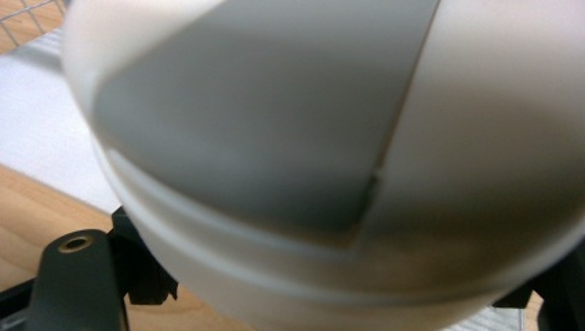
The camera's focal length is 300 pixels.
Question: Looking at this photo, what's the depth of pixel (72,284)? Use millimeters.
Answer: 55 mm

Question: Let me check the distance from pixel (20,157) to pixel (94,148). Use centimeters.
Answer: 4.2 cm

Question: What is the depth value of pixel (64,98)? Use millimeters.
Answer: 212 mm

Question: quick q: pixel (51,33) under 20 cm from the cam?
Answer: no

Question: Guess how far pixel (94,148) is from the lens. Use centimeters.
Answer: 18.1 cm

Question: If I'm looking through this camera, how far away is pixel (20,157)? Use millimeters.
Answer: 177 mm

